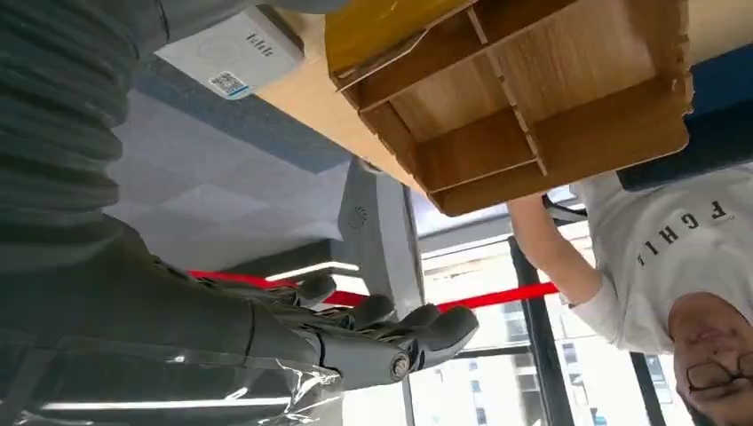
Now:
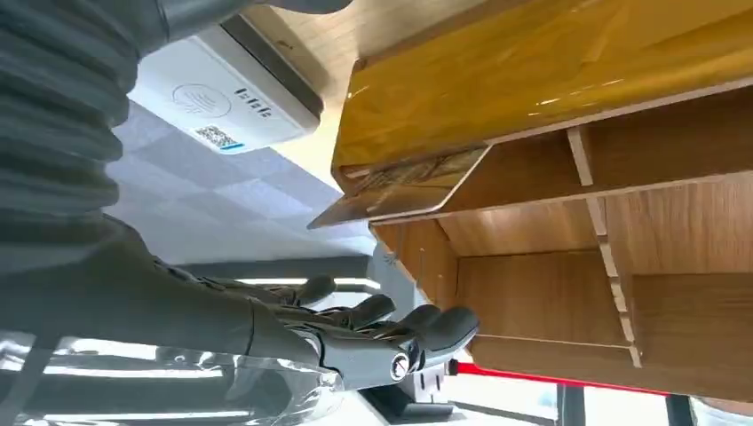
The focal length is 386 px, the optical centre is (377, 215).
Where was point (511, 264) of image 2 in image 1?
[456, 136]
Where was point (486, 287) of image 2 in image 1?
[442, 157]
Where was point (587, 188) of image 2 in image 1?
[485, 45]
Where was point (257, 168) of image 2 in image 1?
[202, 172]
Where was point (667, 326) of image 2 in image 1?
[557, 145]
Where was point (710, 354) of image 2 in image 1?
[582, 152]
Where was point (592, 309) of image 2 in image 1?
[511, 144]
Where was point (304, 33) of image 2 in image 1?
out of view
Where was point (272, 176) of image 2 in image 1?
[219, 177]
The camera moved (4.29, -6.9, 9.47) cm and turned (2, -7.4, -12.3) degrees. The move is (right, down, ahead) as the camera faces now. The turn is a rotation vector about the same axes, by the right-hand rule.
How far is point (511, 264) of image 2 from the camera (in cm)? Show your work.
In image 1: (456, 136)
Lens distortion: small
Without the rotation = (456, 136) rotated by (-2, 7.4, 12.3) degrees = (523, 172)
Parallax in y = 172 - 264 = -92 px
Pixels from centre = 172 - 215 = -43 px
Depth = (focal length * move down - pixels from centre * move ahead) / parallax = (386 * (-6.9) - (-43) * 9.47) / (-92) = (-2663.4 - (-407.21)) / (-92) = -2256.19 / (-92) = 24.5 cm
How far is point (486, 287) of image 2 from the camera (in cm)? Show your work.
In image 1: (442, 157)
Lens distortion: small
Without the rotation = (442, 157) rotated by (-2, 7.4, 12.3) degrees = (504, 190)
Parallax in y = 190 - 287 = -97 px
Pixels from centre = 190 - 215 = -25 px
Depth = (focal length * move down - pixels from centre * move ahead) / parallax = (386 * (-6.9) - (-25) * 9.47) / (-97) = (-2663.4 - (-236.75)) / (-97) = -2426.65 / (-97) = 25.0 cm
